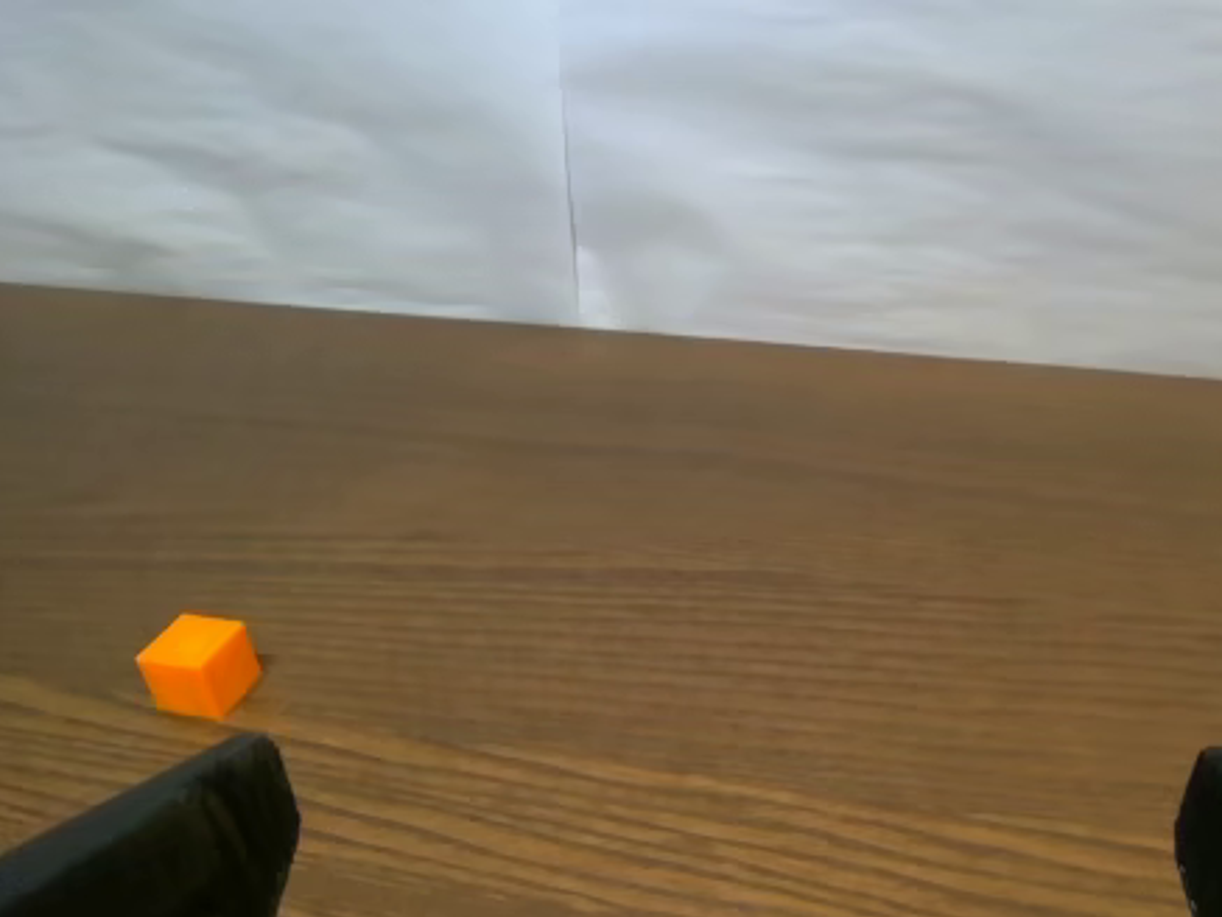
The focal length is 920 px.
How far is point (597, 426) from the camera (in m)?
0.54
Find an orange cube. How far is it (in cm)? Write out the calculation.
Position in the image: (199, 666)
Opposite edges: (159, 707), (242, 624)
Apparent size = sqrt((242 - 159)**2 + (707 - 624)**2) = 117 px
True size ~ 4.4 cm
Depth = focal length * true size / apparent size = 920 * 4.4 / 117 = 34.6 cm
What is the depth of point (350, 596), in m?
0.40
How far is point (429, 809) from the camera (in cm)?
30.6
